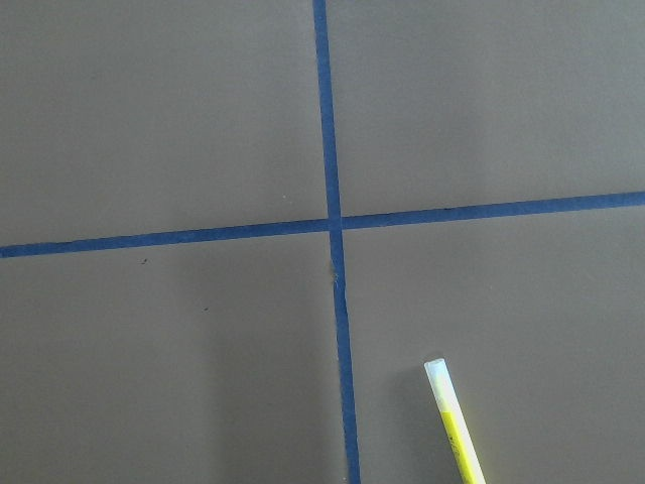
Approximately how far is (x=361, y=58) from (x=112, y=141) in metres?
0.22

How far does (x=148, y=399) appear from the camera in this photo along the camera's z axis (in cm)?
38.2

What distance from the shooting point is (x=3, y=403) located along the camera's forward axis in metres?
0.39

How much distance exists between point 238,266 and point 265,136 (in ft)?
0.35

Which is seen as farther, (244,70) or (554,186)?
(244,70)

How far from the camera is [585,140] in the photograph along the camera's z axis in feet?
1.15

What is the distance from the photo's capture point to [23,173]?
1.300ft

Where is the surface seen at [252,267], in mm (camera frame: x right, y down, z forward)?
(-57, 22, 375)

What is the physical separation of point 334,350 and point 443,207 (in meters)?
0.14

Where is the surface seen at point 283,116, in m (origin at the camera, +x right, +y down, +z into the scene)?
(-0.032, -0.100, 0.374)

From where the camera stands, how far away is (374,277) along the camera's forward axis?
1.196 feet

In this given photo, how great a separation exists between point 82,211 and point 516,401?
380 mm

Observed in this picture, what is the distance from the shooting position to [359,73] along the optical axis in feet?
1.21

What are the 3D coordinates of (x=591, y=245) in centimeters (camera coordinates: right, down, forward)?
(20.0, 0.4, 34.9)

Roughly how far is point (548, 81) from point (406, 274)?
0.600 ft

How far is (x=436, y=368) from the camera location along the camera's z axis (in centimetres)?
35.1

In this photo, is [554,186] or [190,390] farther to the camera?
[190,390]

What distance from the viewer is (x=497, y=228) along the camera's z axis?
356mm

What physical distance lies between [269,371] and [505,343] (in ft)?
0.60

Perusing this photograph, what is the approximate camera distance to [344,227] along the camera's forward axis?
368mm
